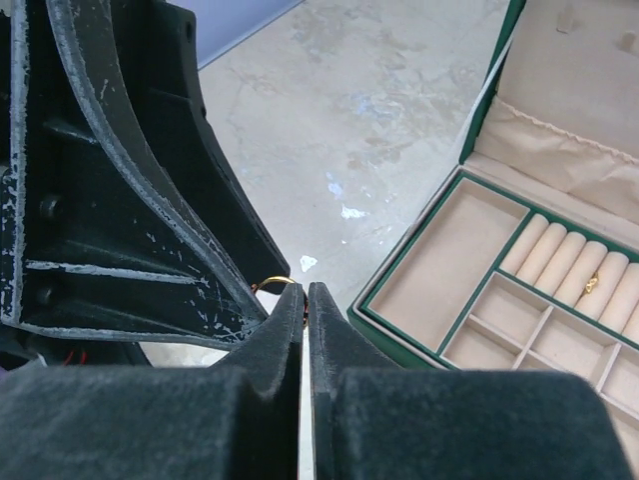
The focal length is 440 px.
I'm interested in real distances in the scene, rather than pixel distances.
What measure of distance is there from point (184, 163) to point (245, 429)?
14.5 cm

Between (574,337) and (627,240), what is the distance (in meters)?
0.087

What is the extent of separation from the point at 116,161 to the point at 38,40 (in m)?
0.032

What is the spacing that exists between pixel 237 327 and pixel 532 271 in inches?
10.75

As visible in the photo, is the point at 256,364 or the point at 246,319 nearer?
the point at 256,364

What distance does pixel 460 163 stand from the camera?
1.284ft

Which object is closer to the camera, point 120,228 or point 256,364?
point 256,364

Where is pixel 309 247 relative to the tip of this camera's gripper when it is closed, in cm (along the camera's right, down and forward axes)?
(-0.6, -1.0, 29.2)

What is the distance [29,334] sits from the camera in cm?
34.9

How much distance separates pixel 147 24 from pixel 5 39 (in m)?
0.055

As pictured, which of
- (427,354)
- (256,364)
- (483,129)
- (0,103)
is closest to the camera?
(256,364)

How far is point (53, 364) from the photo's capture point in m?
0.399

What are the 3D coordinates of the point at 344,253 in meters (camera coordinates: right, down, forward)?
(0.025, 0.013, 0.432)

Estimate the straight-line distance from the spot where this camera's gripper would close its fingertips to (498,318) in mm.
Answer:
240

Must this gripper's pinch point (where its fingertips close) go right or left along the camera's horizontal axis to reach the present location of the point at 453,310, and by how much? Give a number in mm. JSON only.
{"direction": "right", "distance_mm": 111}

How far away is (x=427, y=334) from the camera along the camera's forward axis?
1.097 feet

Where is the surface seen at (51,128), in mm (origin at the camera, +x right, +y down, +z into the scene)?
(-70, -29, 112)

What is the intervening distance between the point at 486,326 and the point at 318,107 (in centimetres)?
33.1

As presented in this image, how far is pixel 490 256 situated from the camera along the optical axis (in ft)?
1.182

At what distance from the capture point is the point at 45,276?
0.424ft

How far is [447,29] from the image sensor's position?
55.9 cm

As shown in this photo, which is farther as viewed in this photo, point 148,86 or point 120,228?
point 148,86

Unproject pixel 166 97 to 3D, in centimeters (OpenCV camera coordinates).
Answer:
(-5.7, -5.3, 16.0)

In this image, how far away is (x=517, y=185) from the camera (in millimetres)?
371

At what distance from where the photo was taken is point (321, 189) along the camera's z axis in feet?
1.549

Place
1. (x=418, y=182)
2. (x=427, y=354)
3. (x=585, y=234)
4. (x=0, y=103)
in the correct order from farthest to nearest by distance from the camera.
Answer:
(x=418, y=182)
(x=585, y=234)
(x=427, y=354)
(x=0, y=103)

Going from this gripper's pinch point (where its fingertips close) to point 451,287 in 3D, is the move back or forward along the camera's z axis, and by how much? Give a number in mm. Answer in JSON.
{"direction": "forward", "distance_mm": 205}
